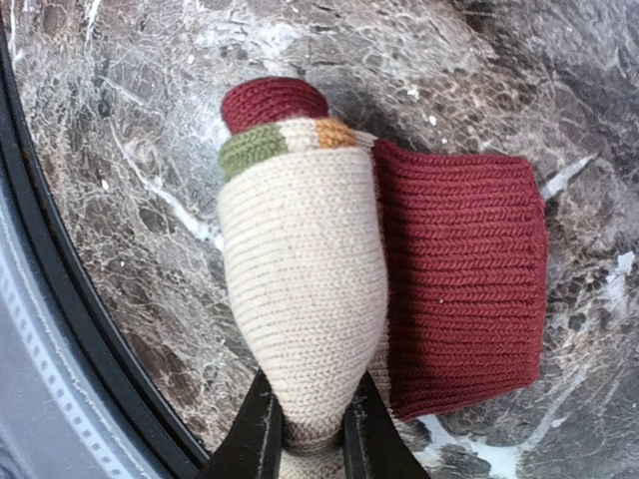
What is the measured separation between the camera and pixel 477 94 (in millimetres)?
76

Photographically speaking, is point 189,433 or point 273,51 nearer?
point 273,51

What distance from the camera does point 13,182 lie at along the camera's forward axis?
0.159 meters

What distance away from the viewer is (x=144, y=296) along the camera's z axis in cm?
12.6

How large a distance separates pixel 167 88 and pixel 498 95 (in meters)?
0.106

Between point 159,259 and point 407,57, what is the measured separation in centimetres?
10.7

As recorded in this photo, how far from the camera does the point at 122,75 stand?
0.113 m

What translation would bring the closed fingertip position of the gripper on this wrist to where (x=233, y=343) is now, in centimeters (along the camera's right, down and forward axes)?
(-2.8, 0.6, 3.4)

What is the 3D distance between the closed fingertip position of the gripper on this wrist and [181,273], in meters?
0.062

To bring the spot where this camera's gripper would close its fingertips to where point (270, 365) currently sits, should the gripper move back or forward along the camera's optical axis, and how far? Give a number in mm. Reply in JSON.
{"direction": "back", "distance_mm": 20}

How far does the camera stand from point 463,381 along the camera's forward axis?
72mm

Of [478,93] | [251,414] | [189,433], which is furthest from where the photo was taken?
[189,433]

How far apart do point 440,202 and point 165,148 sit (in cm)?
9.2

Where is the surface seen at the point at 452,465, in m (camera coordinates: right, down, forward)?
(0.050, 0.078, 0.094)

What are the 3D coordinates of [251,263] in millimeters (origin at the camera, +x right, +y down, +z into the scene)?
(-11, 4, 61)

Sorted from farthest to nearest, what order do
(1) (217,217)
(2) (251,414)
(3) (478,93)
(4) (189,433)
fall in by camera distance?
(4) (189,433) > (1) (217,217) > (3) (478,93) > (2) (251,414)

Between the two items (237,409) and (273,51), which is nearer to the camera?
(273,51)

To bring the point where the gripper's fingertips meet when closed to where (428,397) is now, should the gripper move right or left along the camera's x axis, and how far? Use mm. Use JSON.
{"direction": "right", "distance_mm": 29}

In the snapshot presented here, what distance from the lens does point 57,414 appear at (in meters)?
0.184

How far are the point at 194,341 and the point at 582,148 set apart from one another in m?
0.141

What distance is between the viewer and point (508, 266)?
0.067 m

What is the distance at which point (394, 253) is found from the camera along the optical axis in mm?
76

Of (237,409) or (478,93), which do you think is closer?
(478,93)

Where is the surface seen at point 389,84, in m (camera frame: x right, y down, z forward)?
(0.021, -0.041, 0.083)

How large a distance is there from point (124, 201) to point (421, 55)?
11.7 centimetres

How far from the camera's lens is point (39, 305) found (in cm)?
16.0

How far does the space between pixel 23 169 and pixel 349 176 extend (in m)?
0.203
